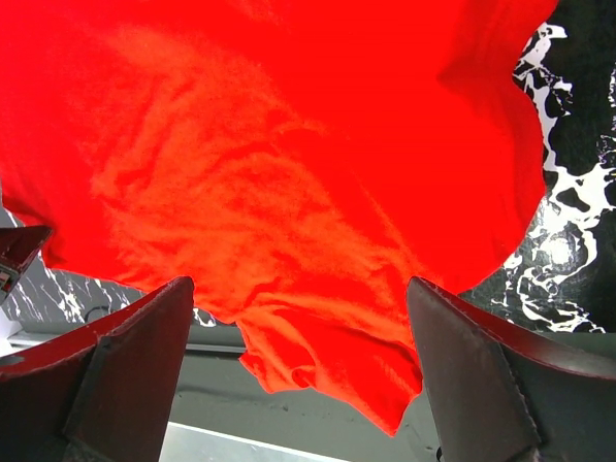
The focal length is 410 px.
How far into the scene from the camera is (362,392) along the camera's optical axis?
1.052 ft

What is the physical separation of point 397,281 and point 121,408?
0.225 m

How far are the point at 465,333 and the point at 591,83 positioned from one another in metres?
0.177

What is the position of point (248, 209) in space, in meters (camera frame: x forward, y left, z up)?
(0.333, 0.049, 0.017)

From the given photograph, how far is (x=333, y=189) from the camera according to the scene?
283mm

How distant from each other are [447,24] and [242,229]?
21.5 cm

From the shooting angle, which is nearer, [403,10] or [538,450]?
[538,450]

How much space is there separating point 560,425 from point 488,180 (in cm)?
19.3

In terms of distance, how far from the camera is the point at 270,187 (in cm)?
31.1

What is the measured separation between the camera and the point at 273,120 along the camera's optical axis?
28.3 cm

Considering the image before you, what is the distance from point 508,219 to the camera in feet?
0.778

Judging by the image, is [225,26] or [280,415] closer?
[225,26]

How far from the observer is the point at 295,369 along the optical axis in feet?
1.200

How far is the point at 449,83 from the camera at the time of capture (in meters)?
0.215

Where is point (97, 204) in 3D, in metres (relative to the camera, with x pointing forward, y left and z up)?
(0.429, 0.226, 0.028)

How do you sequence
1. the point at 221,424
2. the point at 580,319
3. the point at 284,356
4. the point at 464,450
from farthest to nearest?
the point at 221,424 > the point at 284,356 > the point at 580,319 > the point at 464,450

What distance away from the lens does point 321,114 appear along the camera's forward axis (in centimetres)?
26.3

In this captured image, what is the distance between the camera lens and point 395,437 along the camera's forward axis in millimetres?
365

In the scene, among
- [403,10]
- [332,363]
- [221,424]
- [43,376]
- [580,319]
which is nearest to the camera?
[43,376]

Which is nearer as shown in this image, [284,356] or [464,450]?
[464,450]

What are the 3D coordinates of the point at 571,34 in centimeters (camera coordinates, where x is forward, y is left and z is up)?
(19.6, -12.8, 9.6)

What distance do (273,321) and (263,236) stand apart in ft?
0.279

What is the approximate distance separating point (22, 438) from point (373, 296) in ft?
0.863
